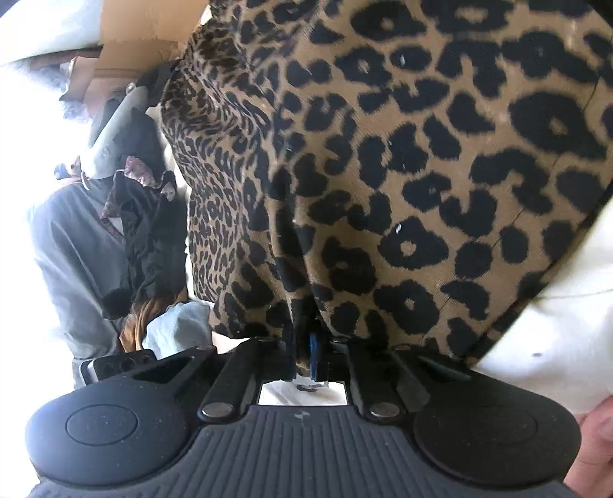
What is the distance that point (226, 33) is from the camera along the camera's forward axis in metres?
0.224

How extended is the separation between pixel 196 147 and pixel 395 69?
0.784 feet

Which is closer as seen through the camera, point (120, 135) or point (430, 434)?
point (430, 434)

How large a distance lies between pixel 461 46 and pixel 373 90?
44 millimetres

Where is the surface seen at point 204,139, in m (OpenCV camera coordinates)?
(-0.100, -0.120, 0.258)

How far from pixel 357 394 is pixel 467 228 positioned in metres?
0.065

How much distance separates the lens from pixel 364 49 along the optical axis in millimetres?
94

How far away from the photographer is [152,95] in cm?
50.2

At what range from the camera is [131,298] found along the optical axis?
0.532 m

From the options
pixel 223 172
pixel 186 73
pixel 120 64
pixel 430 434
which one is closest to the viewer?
pixel 430 434

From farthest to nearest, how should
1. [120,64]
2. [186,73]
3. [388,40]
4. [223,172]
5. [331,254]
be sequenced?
[120,64] > [186,73] > [223,172] > [331,254] > [388,40]

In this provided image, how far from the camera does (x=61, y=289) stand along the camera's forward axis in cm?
60.0

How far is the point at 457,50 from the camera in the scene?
69mm

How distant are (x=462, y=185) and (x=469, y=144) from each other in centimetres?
1.5

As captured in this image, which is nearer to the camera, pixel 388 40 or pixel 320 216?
pixel 388 40

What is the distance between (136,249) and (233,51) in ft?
1.443

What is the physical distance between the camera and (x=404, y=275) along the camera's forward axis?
0.363ft

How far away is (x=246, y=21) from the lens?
157 millimetres

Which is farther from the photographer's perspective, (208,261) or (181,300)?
(181,300)

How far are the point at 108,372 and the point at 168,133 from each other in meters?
0.301

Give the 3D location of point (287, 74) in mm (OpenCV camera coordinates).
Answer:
(-9, -96, 127)

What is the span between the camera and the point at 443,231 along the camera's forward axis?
94 millimetres

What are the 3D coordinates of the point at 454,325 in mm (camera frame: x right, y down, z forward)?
(56, 25, 93)
